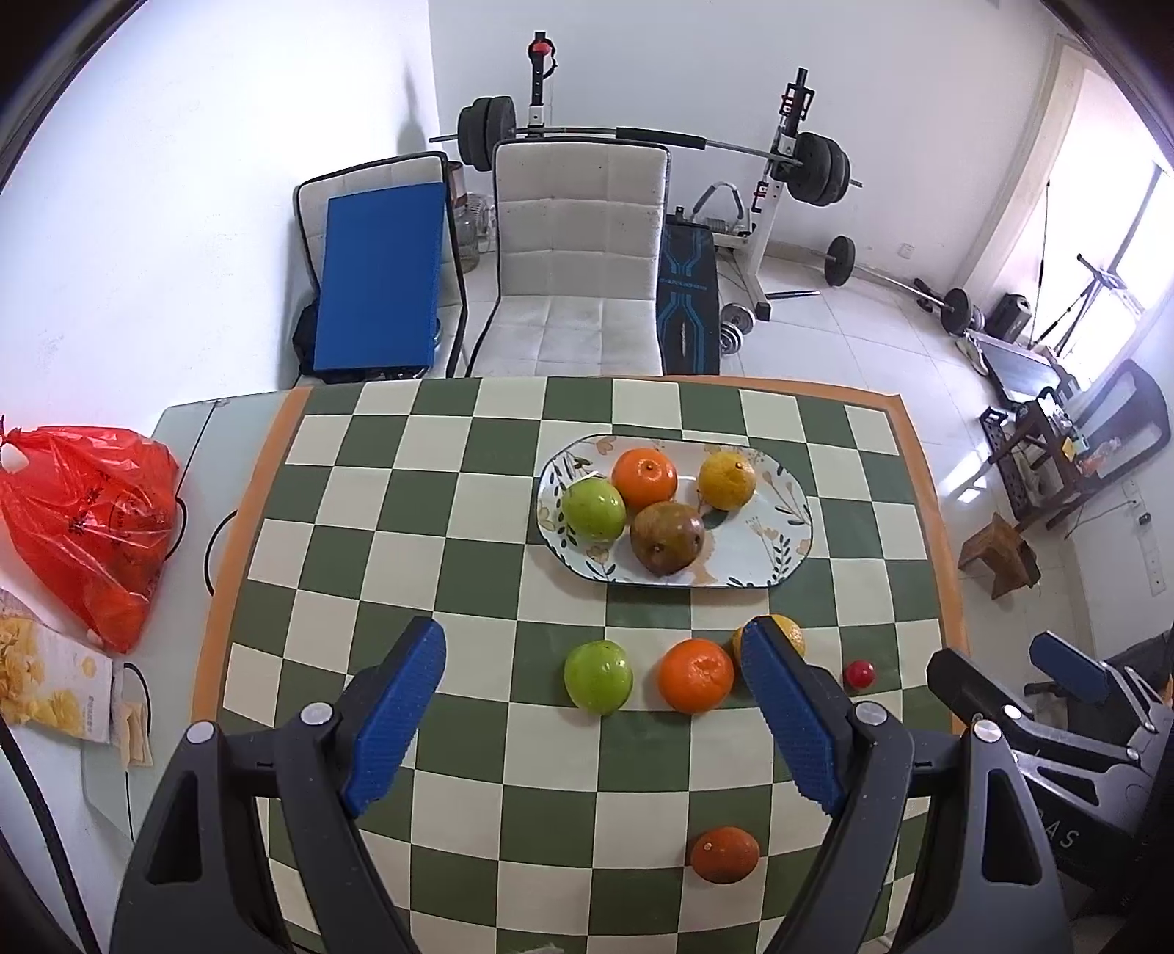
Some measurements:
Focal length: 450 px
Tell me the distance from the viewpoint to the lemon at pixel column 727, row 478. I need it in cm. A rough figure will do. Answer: Approx. 40 cm.
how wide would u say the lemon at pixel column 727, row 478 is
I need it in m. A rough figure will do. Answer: Approx. 0.06 m.
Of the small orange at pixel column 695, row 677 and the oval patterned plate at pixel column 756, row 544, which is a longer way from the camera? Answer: The oval patterned plate.
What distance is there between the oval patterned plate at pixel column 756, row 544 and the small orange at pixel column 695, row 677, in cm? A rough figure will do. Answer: Approx. 16 cm.
